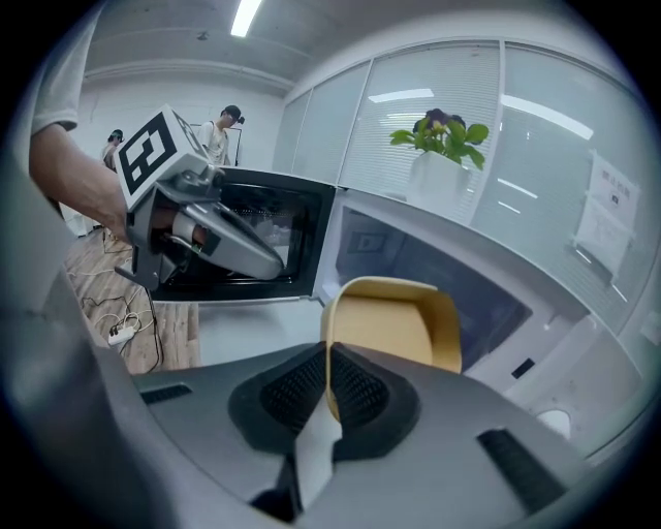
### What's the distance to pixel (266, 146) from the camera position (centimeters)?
232.3 cm

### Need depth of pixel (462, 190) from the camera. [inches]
5.8 in

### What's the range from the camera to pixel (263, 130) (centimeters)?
216.3 cm

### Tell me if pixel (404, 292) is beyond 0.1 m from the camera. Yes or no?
Yes

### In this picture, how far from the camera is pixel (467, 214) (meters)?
0.608 m

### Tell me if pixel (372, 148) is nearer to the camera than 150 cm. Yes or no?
Yes

